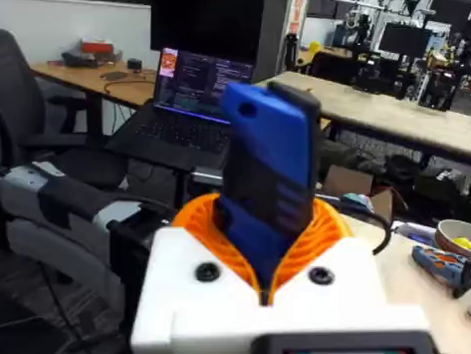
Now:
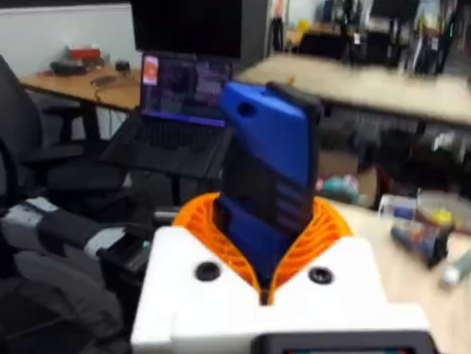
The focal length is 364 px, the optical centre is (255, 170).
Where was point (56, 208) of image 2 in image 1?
[63, 175]
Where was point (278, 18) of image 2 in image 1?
[292, 34]
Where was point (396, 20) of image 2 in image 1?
[407, 54]
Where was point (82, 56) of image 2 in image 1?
[95, 50]
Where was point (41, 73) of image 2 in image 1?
[51, 62]
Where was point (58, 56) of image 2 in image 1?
[71, 47]
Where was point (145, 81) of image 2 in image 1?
[162, 72]
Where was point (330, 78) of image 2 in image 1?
[341, 99]
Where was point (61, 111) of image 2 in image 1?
[66, 101]
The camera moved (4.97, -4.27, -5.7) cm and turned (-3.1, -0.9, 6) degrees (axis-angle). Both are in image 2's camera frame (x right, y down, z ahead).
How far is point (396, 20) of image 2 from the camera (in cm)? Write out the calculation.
In image 1: (407, 54)
Lens distortion: small
Without the rotation = (407, 54) rotated by (3.1, 0.9, -6) degrees = (403, 15)
Shift in x = 403 - 396 = 7 px, too small to triangulate
Depth ≈ 433.5 cm
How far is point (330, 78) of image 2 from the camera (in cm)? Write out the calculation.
In image 1: (341, 99)
Lens distortion: small
Without the rotation = (341, 99) rotated by (3.1, 0.9, -6) degrees = (339, 69)
Shift in x = 339 - 330 = 9 px, too small to triangulate
Depth ≈ 233.9 cm
